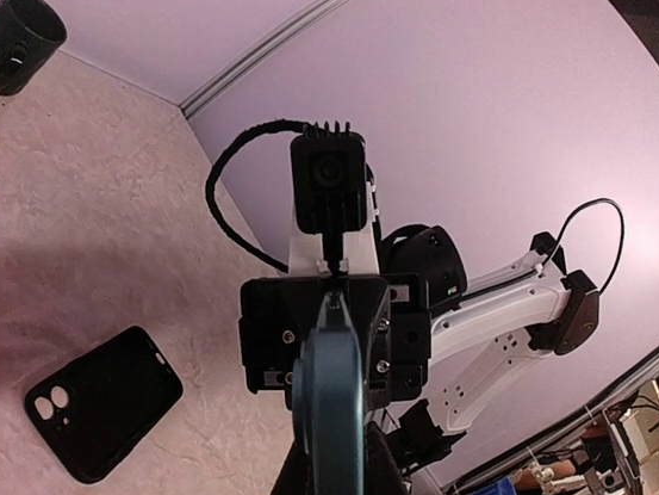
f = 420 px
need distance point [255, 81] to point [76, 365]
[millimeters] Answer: 746
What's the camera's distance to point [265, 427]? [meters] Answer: 0.440
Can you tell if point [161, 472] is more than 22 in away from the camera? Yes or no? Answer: No
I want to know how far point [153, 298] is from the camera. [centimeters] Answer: 40.5
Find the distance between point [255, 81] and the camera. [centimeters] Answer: 86.2
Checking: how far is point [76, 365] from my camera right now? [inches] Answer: 10.5
